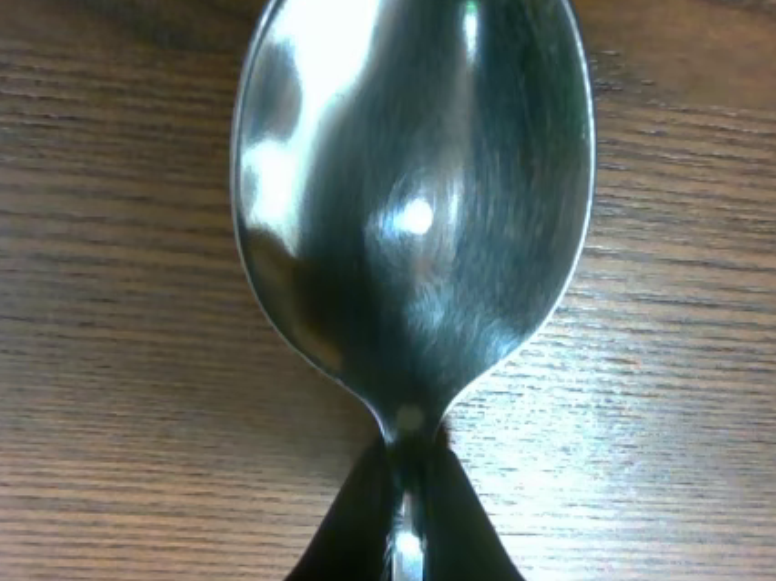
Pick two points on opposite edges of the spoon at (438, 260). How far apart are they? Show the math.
Actual span ≈ 4.5 cm
Edge pixels: (243, 260), (576, 260)
Apparent span = 576 - 243 = 333 px
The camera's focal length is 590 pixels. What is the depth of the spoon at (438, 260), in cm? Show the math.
Distance from the camera = focal length × actual span / apparent span = 590 × 4.5 / 333 = 8.0 cm
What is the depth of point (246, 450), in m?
0.09
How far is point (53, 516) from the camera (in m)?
0.10
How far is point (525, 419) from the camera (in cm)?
9.4
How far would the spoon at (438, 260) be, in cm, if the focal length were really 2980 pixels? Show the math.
Distance from the camera = focal length × actual span / apparent span = 2980 × 4.5 / 333 = 40.3 cm
